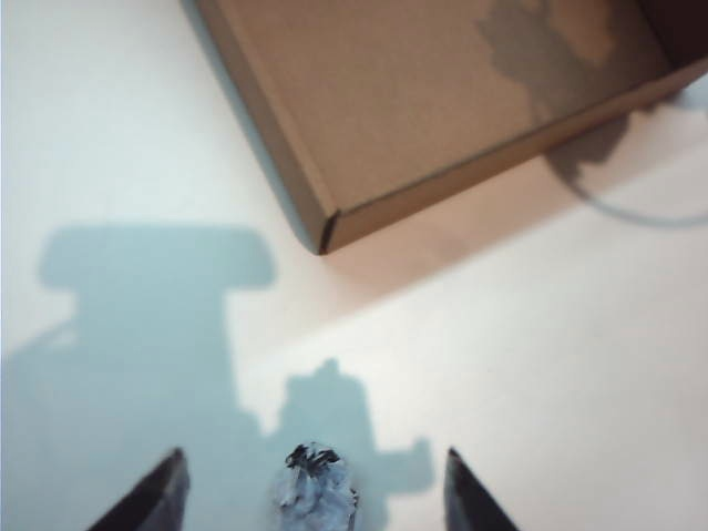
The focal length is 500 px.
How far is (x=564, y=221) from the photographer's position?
231mm

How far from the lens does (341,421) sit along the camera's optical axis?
20.3 cm

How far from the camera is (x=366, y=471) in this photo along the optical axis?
20.1 cm

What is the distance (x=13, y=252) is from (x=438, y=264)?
0.559 ft

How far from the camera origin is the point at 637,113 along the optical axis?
0.247 m

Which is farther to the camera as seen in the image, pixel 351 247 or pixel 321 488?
pixel 351 247

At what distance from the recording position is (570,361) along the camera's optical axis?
220 millimetres

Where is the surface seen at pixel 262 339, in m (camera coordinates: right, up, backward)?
(-0.037, -0.030, -0.205)

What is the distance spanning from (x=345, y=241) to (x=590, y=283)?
0.115 m

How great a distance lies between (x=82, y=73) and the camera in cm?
21.5

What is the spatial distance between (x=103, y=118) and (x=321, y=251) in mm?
106

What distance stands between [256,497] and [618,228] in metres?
0.197

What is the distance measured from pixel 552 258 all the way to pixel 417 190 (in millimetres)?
88

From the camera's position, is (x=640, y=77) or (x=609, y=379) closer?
(x=609, y=379)

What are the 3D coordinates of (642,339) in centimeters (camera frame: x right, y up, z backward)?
(13.0, -3.4, -22.6)

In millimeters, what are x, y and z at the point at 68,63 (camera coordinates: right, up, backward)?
(-120, 85, -215)

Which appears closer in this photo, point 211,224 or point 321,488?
point 321,488

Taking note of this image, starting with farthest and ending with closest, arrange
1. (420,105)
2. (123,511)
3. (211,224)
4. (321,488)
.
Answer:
(420,105) > (211,224) > (321,488) > (123,511)

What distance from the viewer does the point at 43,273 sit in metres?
0.199

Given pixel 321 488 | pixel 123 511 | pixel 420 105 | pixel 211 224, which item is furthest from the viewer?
pixel 420 105

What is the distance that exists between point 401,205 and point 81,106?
139 millimetres

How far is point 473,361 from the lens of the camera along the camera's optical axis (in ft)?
0.703

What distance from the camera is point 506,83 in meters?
0.240
